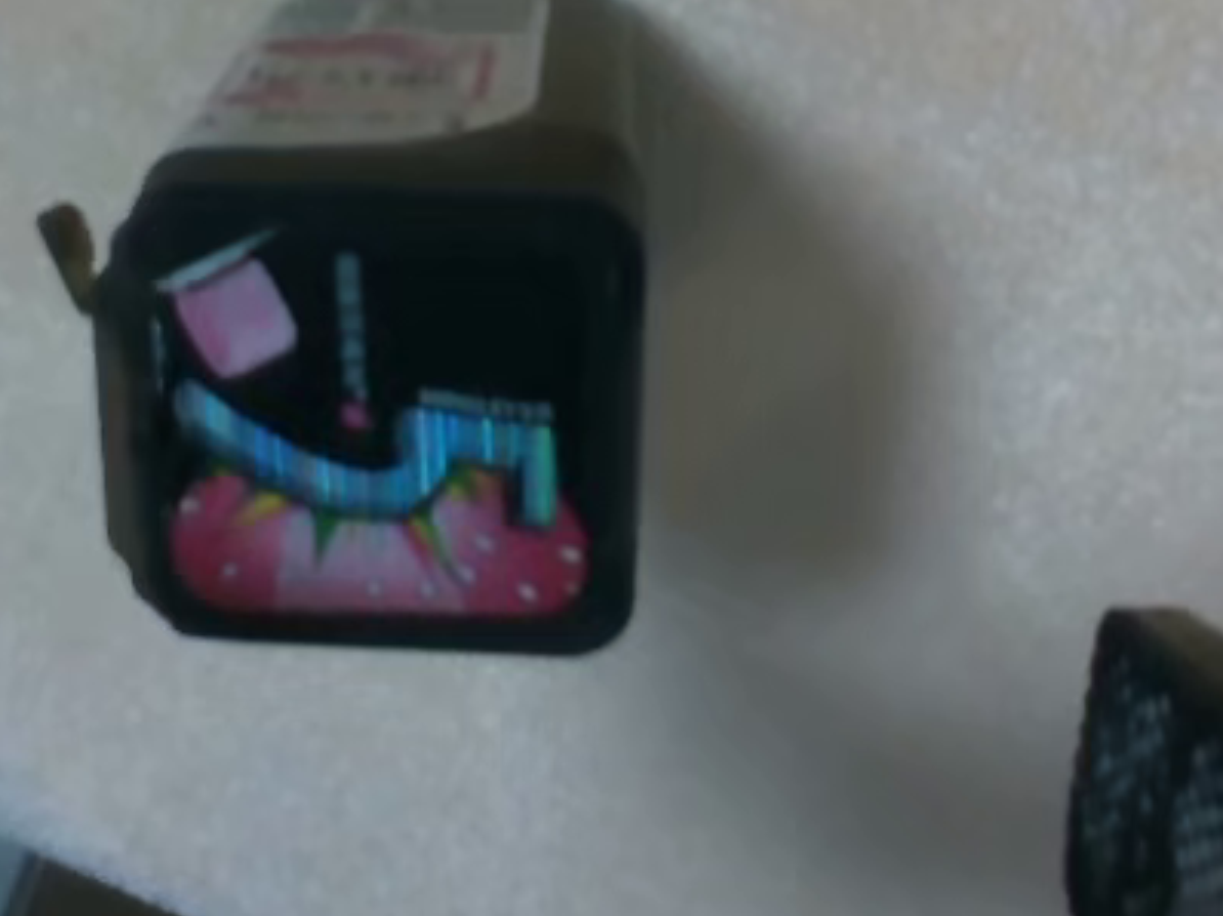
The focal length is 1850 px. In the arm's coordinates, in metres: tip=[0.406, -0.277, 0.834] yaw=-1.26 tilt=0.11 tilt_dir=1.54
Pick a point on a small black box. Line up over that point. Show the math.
Small black box: at (370, 438)
Going straight down, the gripper lands at: (493, 540)
Offset right in the image: about -0.010 m
Offset up in the image: about 0.008 m
Image right, in the arm's axes = (cos(yaw), sin(yaw)) = (cos(-1.26), sin(-1.26)) = (0.306, -0.952)
Image up, in the arm's axes = (-sin(yaw), cos(yaw)) = (0.952, 0.306)
Move = offset right * image right + offset up * image up = -0.010 * (0.306, -0.952) + 0.008 * (0.952, 0.306) = (0.005, 0.012) m
Goal = tip + move = (0.406, -0.277) + (0.005, 0.012) = (0.411, -0.265) m
Length of the move = sqrt(0.005^2 + 0.012^2) = 0.013 m
Lined up to begin with (within 0.02 m)? 0.013 < 0.02, so yes
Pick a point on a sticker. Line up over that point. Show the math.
Sticker: at (357, 66)
Going straight down, the gripper lands at: (493, 540)
Offset right in the image: about -0.016 m
Offset up in the image: about 0.030 m
Image right, in the arm's axes = (cos(yaw), sin(yaw)) = (cos(-1.26), sin(-1.26)) = (0.306, -0.952)
Image up, in the arm's axes = (-sin(yaw), cos(yaw)) = (0.952, 0.306)
Move = offset right * image right + offset up * image up = -0.016 * (0.306, -0.952) + 0.030 * (0.952, 0.306) = (0.024, 0.024) m
Goal = tip + move = (0.406, -0.277) + (0.024, 0.024) = (0.430, -0.253) m
Length of the move = sqrt(0.024^2 + 0.024^2) = 0.034 m
Lined up to begin with (within 0.02 m)? 0.034 >= 0.02, so no
